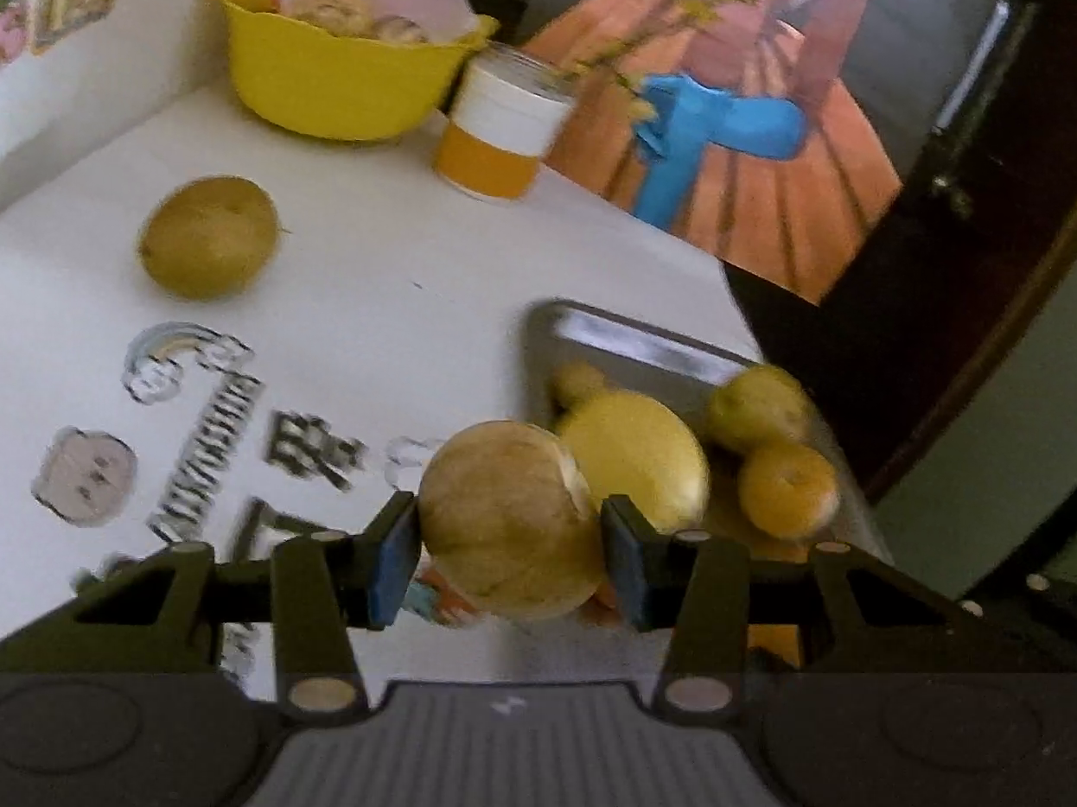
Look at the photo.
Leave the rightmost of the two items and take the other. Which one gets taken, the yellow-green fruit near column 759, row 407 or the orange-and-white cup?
The orange-and-white cup.
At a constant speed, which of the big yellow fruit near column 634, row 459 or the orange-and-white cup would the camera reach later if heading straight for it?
The orange-and-white cup.
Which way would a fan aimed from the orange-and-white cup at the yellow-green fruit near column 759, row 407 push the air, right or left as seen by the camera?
Right.
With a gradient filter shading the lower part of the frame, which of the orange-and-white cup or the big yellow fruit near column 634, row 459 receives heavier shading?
The big yellow fruit.
